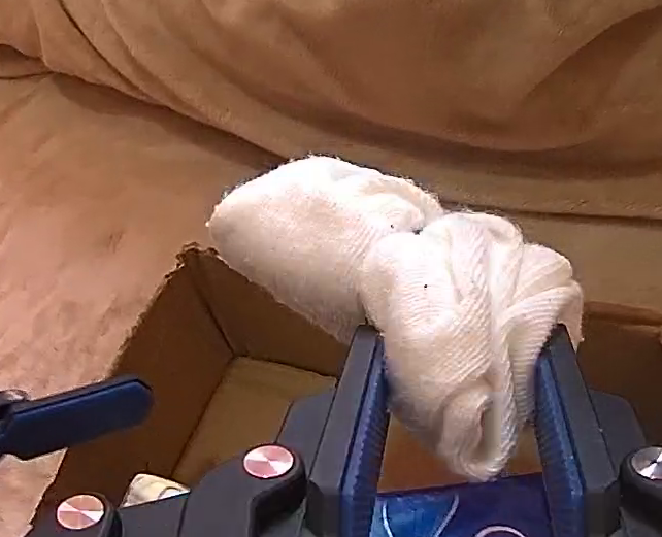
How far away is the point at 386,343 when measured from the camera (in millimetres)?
114

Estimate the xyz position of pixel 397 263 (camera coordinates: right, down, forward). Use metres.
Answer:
(0.013, -0.001, 0.121)

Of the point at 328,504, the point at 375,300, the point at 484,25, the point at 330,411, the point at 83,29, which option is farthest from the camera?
the point at 83,29

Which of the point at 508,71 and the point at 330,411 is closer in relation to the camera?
the point at 330,411

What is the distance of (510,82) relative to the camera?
27.1 cm

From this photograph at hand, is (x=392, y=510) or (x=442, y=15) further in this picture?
(x=442, y=15)

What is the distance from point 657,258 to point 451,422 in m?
0.21

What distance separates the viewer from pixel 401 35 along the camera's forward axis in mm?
279

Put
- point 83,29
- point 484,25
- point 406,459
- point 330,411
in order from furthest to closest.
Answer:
1. point 83,29
2. point 484,25
3. point 406,459
4. point 330,411

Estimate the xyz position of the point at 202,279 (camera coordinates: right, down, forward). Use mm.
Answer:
(-51, 5, 250)

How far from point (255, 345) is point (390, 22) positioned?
6.20 inches

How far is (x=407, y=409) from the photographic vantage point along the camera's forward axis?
0.11m

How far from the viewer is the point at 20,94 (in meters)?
0.56

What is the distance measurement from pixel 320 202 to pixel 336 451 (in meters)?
0.06

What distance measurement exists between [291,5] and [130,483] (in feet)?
0.77

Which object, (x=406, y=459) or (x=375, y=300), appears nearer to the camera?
(x=375, y=300)

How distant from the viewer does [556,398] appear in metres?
0.10

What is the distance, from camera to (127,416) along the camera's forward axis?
0.21 metres

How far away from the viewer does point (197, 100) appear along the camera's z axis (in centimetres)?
39.3

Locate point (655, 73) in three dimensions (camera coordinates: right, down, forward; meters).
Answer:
(0.147, -0.087, 0.253)

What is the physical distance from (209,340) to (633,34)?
0.23 metres

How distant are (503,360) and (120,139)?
403 mm

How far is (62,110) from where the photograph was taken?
0.50m
